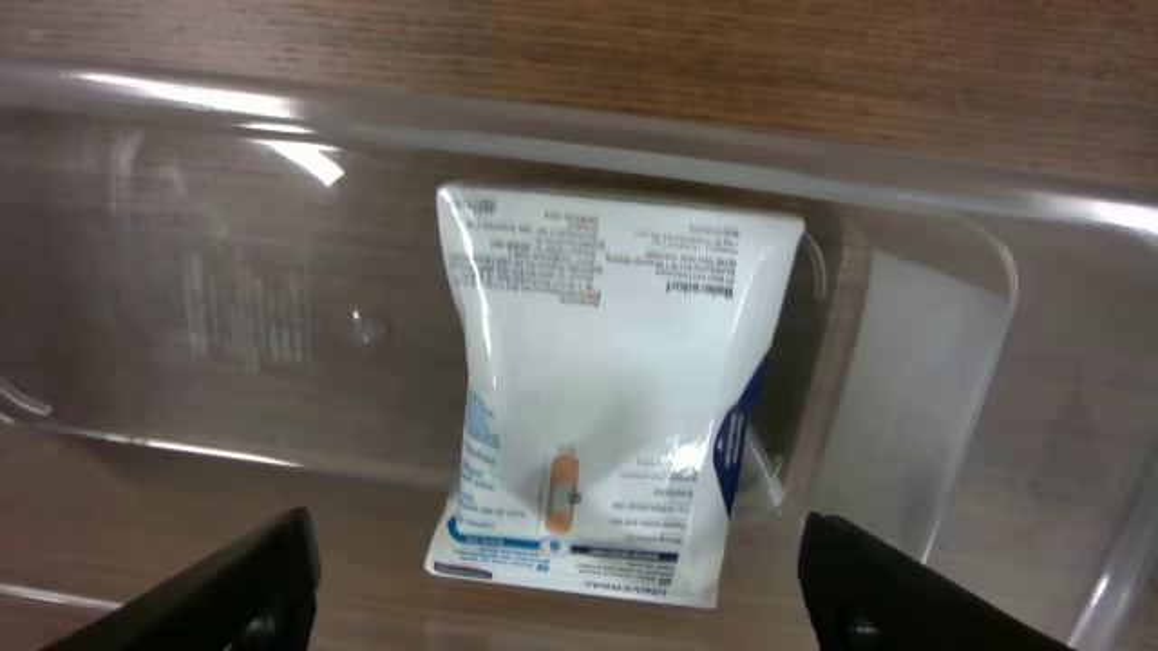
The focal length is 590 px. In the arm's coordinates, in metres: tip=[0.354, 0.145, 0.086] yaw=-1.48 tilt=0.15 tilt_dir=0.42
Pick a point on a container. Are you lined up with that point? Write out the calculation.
Container: at (236, 369)
Spot straight below the gripper: (584, 413)
Gap right in the image ≈ -0.121 m
Gap up in the image ≈ -0.011 m (measured parallel to the ground, though from here the point appears above the landing spot)
Image right, in the arm's axes = (cos(yaw), sin(yaw)) = (cos(-1.48), sin(-1.48)) = (0.091, -0.996)
Image up, in the arm's axes = (-sin(yaw), cos(yaw)) = (0.996, 0.091)
Move = gap right × image right + gap up × image up = -0.121 × (0.091, -0.996) + (-0.011) × (0.996, 0.091) = (-0.022, 0.120) m
New position = tip + move = (0.354, 0.145) + (-0.022, 0.120) = (0.332, 0.265) m
Distance to move = √((-0.022)² + 0.120²) = 0.122 m
Lined up (within 0.02 m)? 0.122 ≥ 0.02, so no
